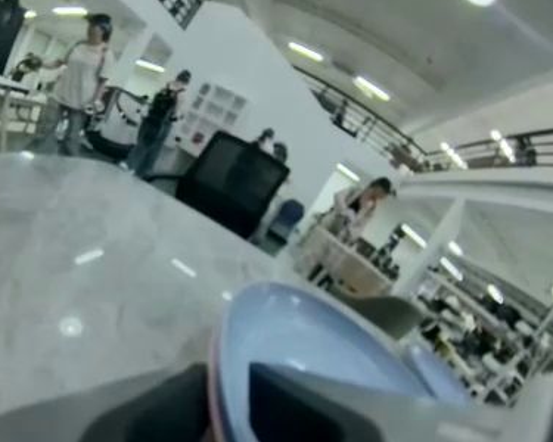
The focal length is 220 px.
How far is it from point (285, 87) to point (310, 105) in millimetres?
502

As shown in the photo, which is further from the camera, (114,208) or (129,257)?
(114,208)

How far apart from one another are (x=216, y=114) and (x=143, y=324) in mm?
3981

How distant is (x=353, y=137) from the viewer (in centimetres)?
496.3

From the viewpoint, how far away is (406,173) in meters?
5.29

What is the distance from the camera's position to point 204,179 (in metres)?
1.09

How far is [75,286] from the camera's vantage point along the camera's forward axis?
0.10 meters

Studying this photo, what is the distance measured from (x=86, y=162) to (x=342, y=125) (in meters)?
5.68

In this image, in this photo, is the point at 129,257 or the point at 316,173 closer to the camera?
the point at 129,257

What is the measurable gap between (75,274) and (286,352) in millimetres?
165

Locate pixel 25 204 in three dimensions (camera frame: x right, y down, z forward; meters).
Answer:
(-0.226, -0.026, 0.125)

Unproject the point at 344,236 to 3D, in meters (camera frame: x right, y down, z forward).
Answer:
(0.661, 0.141, 2.177)

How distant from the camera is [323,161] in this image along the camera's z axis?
381.0cm

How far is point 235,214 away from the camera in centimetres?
110.1

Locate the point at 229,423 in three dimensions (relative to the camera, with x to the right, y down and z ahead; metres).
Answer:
(-0.015, 0.081, 0.065)

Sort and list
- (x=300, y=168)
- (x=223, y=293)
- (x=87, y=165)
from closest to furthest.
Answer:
(x=223, y=293) < (x=87, y=165) < (x=300, y=168)

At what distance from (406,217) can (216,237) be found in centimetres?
680.8

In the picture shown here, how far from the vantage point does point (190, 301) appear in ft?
0.54

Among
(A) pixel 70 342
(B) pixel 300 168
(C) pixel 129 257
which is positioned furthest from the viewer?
(B) pixel 300 168

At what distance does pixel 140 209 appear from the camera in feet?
0.84

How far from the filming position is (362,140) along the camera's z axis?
17.301ft

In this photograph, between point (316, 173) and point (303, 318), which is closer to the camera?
point (303, 318)

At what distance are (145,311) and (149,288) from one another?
27 millimetres
